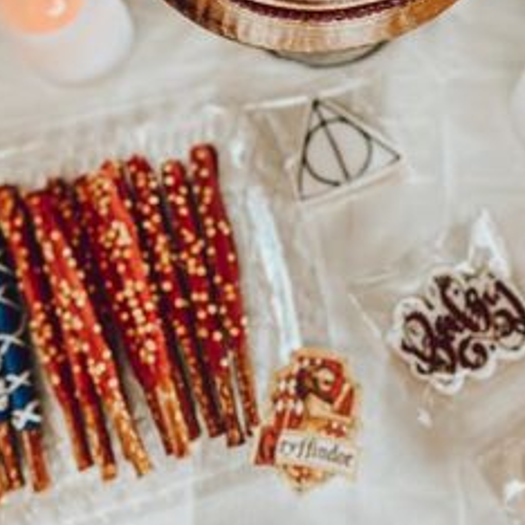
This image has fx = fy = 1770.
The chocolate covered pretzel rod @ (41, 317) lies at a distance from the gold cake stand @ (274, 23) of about 9.6 inches.
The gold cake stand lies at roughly 36.3 inches from the camera.
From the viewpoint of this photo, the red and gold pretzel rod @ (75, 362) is 40.2 inches away.
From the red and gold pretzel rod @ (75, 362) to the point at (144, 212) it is 3.8 inches.
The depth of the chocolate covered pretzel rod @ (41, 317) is 40.6 inches.
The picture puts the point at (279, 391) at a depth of 40.8 inches.
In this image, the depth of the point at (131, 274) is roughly 40.7 inches.
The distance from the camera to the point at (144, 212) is 41.2 inches.
